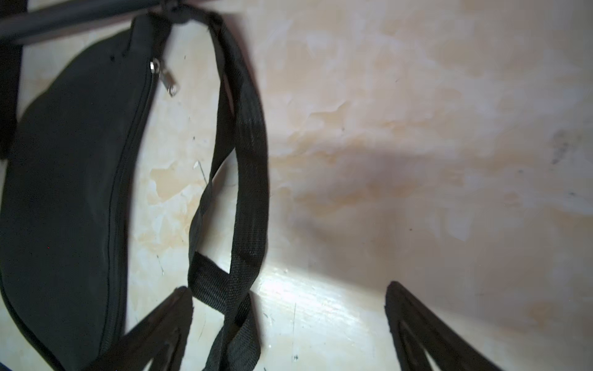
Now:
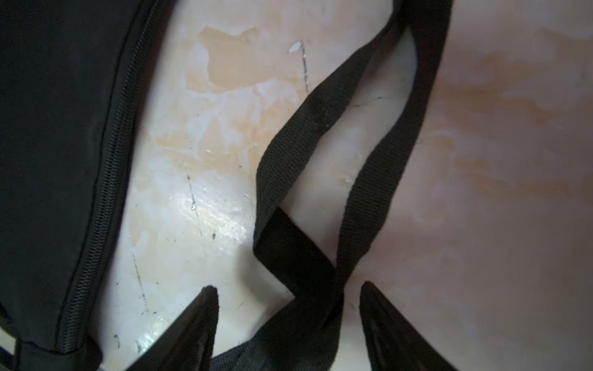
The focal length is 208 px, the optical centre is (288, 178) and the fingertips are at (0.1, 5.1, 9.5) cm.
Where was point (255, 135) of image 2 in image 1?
[186, 220]
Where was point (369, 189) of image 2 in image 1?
[248, 232]
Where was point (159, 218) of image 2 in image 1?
[146, 287]
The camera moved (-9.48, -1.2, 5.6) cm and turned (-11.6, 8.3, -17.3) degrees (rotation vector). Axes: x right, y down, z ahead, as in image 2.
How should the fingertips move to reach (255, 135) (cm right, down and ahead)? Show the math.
In image 1: (186, 220)
Lens distortion: small
Corrected for the turn = (186, 220) rotated by (11.6, -8.3, 17.3) degrees = (144, 140)
Disparity in x = 144 - 255 = -111 px
Pixels from centre = 144 - 288 = -144 px
Depth = (focal length * move right - pixels from centre * move ahead) / disparity = (208 * (-9.48) - (-144) * 5.6) / (-111) = (-1971.84 - (-806.4)) / (-111) = -1165.44 / (-111) = 10.5 cm
Right of the camera ~ -1.7 cm
Down from the camera ~ -2.0 cm
From the fingertips = (right, down, depth) - fingertips = (-1.7, -2.0, 10.5) - (0.1, 5.1, 9.5) = (-1.8, -7.1, 1.0) cm
If I closed now, would that point be between the fingertips? no
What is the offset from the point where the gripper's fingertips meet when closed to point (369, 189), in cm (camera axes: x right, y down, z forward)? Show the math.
In image 1: (248, 232)
Lens distortion: small
Corrected for the turn = (248, 232) rotated by (11.6, -8.3, 17.3) degrees = (209, 172)
Disparity in x = 209 - 369 = -160 px
Pixels from centre = 209 - 288 = -79 px
Depth = (focal length * move right - pixels from centre * move ahead) / disparity = (208 * (-9.48) - (-79) * 5.6) / (-160) = (-1971.84 - (-442.4)) / (-160) = -1529.44 / (-160) = 9.6 cm
Right of the camera = (x - centre x) * depth / focal length = (369 - 288) * 9.6 / 208 = 3.7 cm
Down from the camera = (y - centre y) * depth / focal length = (189 - 178) * 9.6 / 208 = 0.5 cm
From the fingertips = (right, down, depth) - fingertips = (3.7, 0.5, 9.6) - (0.1, 5.1, 9.5) = (3.6, -4.6, 0.1) cm
If I closed now, would that point be between the fingertips? no
